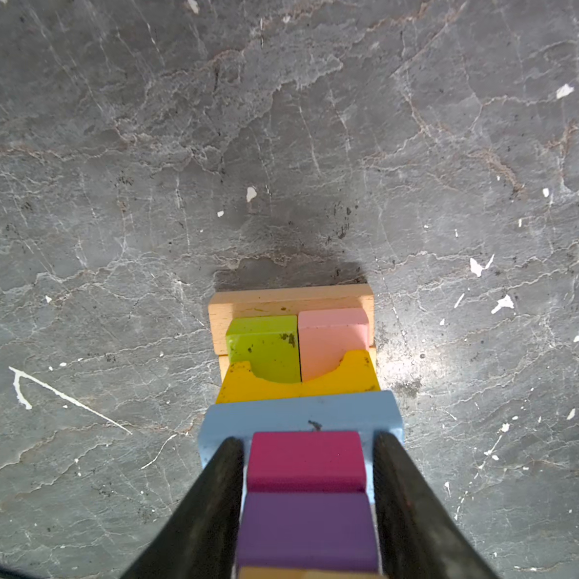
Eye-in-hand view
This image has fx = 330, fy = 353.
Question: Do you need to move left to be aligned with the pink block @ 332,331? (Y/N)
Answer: N

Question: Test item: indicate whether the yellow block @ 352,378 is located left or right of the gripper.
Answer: Right for the yellow block @ 352,378.

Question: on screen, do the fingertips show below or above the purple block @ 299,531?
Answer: In the image, the fingertips are above the purple block @ 299,531.

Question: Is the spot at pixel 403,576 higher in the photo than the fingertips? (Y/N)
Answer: N.

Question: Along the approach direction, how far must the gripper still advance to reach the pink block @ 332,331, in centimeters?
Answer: Close to 4.8cm.

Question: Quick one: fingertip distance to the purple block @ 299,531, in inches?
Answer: Estimated at 0.9in.

